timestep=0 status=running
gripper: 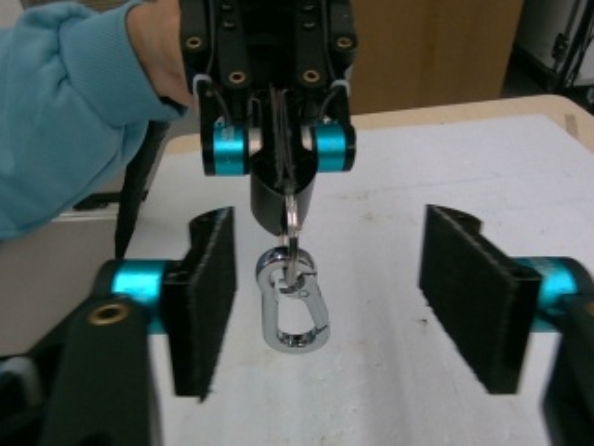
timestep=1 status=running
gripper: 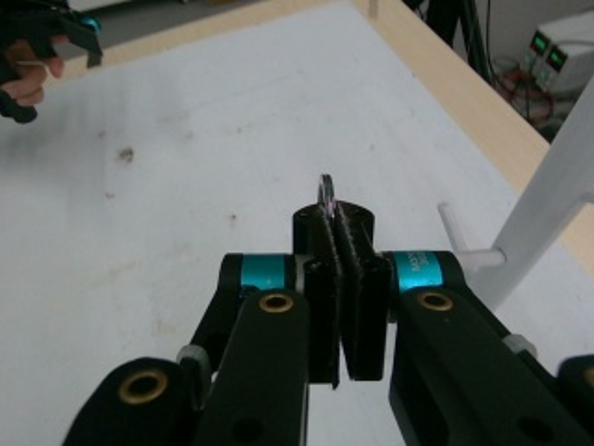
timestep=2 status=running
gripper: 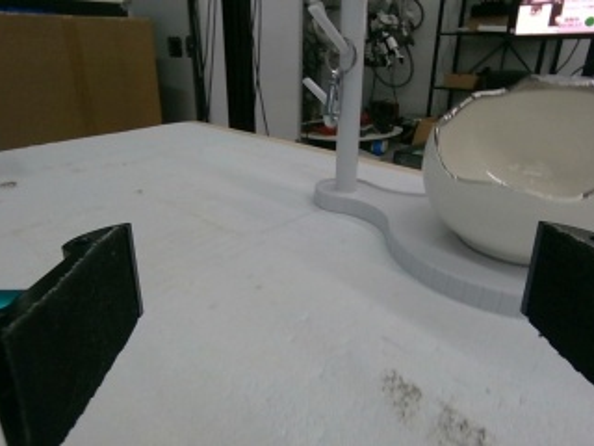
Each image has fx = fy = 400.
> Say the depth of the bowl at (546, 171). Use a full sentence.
In camera coordinates, the bowl at (546, 171) has a depth of 28.0 cm.
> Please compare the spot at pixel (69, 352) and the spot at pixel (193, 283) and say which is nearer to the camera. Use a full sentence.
In the depth comparison of the spot at pixel (69, 352) and the spot at pixel (193, 283), the closer one is the spot at pixel (69, 352).
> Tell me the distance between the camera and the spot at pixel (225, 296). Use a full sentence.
The z-distance from the camera to the spot at pixel (225, 296) is 24.6 cm.
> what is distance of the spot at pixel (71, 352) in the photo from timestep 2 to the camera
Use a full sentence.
Along the camera's viewing axis, the spot at pixel (71, 352) in the photo from timestep 2 is 6.5 cm out.
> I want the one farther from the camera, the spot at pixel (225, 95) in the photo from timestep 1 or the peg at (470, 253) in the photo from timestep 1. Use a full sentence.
In terms of distance to the camera, between the spot at pixel (225, 95) in the photo from timestep 1 and the peg at (470, 253) in the photo from timestep 1 the larger belongs to the spot at pixel (225, 95) in the photo from timestep 1.
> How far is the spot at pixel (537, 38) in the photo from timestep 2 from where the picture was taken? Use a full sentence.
The range from the camera to the spot at pixel (537, 38) in the photo from timestep 2 is 145.3 cm.
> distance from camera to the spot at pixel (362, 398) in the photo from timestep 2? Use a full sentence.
The spot at pixel (362, 398) in the photo from timestep 2 is at a depth of 17.7 cm.
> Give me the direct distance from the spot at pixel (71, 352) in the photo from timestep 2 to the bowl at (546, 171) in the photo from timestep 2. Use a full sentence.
The straight-line distance between the spot at pixel (71, 352) in the photo from timestep 2 and the bowl at (546, 171) in the photo from timestep 2 is 30.5 cm.
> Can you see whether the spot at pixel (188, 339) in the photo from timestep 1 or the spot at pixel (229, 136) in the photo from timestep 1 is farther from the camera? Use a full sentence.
From the camera's viewpoint, the farther of the spot at pixel (188, 339) in the photo from timestep 1 and the spot at pixel (229, 136) in the photo from timestep 1 is the spot at pixel (229, 136) in the photo from timestep 1.
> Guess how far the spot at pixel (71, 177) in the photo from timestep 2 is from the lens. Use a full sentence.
The spot at pixel (71, 177) in the photo from timestep 2 lies at roughly 45.6 cm from the camera.
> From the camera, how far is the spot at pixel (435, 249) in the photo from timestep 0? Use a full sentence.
The camera is separated from the spot at pixel (435, 249) in the photo from timestep 0 by 11.6 cm.
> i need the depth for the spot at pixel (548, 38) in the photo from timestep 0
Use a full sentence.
Along the camera's viewing axis, the spot at pixel (548, 38) in the photo from timestep 0 is 204.6 cm out.
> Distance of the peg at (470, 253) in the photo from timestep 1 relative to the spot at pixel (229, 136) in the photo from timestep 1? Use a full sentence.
distance from the spot at pixel (229, 136) in the photo from timestep 1 to the peg at (470, 253) in the photo from timestep 1 is roughly 32.1 cm
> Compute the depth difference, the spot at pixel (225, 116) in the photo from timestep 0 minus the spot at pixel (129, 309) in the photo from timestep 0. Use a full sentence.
The front-to-back separation from the spot at pixel (129, 309) in the photo from timestep 0 back to the spot at pixel (225, 116) in the photo from timestep 0 is 6.7 cm.
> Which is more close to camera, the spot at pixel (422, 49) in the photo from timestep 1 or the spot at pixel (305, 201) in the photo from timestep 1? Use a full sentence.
Measured from the camera, the closer of the spot at pixel (422, 49) in the photo from timestep 1 and the spot at pixel (305, 201) in the photo from timestep 1 is the spot at pixel (305, 201) in the photo from timestep 1.
